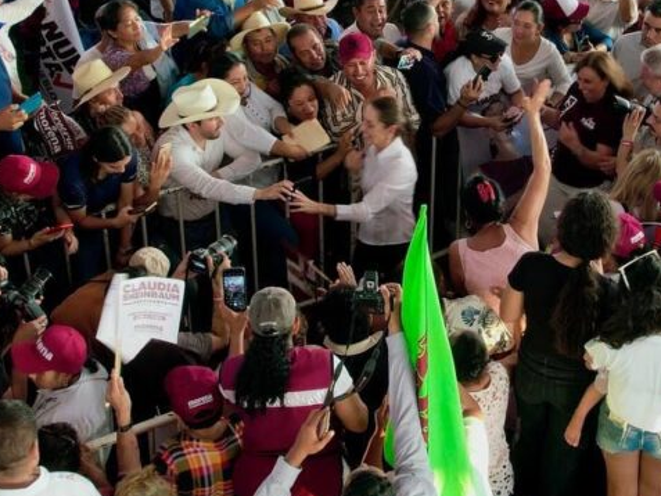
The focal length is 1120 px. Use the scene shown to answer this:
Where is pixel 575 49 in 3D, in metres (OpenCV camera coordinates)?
(1.52, -1.23, 6.84)

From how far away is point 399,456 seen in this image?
11.6 feet

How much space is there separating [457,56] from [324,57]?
2.37ft

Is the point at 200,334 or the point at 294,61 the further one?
the point at 294,61

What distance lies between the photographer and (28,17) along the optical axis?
22.1 feet

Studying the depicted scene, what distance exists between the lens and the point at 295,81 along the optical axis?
5524 millimetres

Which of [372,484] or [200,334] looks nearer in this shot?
[372,484]

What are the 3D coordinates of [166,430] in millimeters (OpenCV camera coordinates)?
(-622, 690, 4334)

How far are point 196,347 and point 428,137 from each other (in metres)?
1.94

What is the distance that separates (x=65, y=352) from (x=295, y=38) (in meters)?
2.56

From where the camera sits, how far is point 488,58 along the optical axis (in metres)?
5.79

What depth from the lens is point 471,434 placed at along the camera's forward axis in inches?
148

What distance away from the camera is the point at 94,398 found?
158 inches

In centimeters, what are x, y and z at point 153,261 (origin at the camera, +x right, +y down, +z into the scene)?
(-67, 5, 428)

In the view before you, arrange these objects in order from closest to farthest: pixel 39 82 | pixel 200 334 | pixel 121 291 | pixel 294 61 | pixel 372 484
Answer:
pixel 372 484 < pixel 121 291 < pixel 200 334 < pixel 294 61 < pixel 39 82

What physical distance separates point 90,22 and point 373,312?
4765 mm

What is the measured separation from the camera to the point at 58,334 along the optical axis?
385cm

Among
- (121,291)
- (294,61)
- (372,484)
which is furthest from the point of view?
(294,61)

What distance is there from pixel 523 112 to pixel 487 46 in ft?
1.43

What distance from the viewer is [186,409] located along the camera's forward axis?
3697 mm

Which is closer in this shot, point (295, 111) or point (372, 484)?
point (372, 484)

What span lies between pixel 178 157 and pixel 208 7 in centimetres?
160

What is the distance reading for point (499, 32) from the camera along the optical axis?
6277 mm
